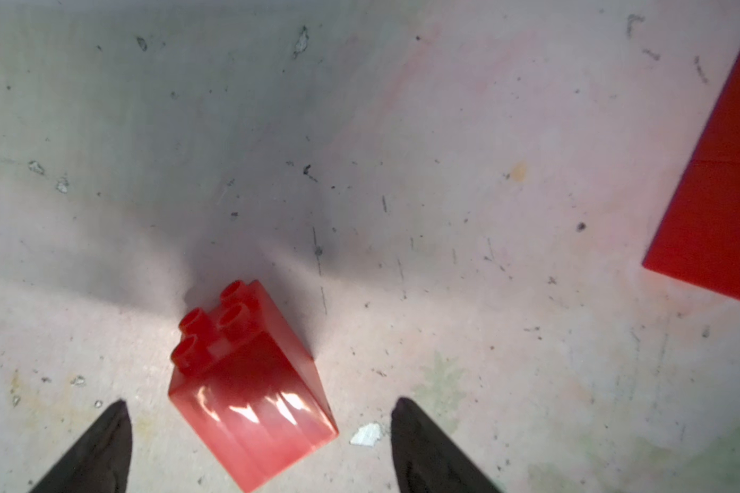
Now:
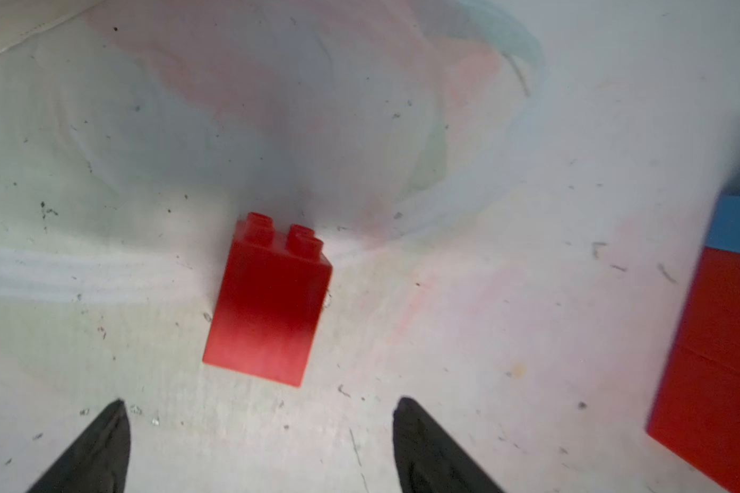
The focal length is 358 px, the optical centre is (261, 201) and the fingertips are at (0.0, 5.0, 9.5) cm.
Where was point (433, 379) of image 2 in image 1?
[418, 172]
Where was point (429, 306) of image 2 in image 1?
[427, 70]
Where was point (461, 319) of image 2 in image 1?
[462, 95]
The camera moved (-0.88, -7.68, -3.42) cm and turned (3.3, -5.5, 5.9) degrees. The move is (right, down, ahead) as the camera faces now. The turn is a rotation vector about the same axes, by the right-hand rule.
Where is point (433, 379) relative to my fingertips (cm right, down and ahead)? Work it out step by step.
In image 1: (418, 172)
Lens distortion: small
Without the rotation = (418, 172) rotated by (-3.3, 5.5, -5.9) degrees = (457, 173)
Parallax in y = 173 − 379 = -206 px
Pixels from centre = 173 − 201 = -28 px
Depth = (focal length × move down − pixels from centre × move ahead) / parallax = (358 × (-7.68) − (-28) × (-3.42)) / (-206) = (-2749.44 − 95.76) / (-206) = -2845.2 / (-206) = 13.8 cm
Right of the camera ≈ 6.7 cm
Down from the camera ≈ 6.4 cm
Offset = (right, down, depth) − fingertips = (6.7, 6.4, 13.8) − (0.0, 5.0, 9.5) = (6.7, 1.4, 4.3) cm
Would closing now pinch that exact spot? no
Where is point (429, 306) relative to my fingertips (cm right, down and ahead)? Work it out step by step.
In image 1: (427, 70)
Lens distortion: small
Without the rotation = (427, 70) rotated by (-3.3, 5.5, -5.9) degrees = (453, 69)
Parallax in y = 69 − 306 = -237 px
Pixels from centre = 69 − 201 = -132 px
Depth = (focal length × move down − pixels from centre × move ahead) / parallax = (358 × (-7.68) − (-132) × (-3.42)) / (-237) = (-2749.44 − 451.44) / (-237) = -3200.88 / (-237) = 13.5 cm
Right of the camera ≈ 6.4 cm
Down from the camera ≈ 3.7 cm
Offset = (right, down, depth) − fingertips = (6.4, 3.7, 13.5) − (0.0, 5.0, 9.5) = (6.4, -1.3, 4.0) cm
Would closing now pinch that exact spot? no
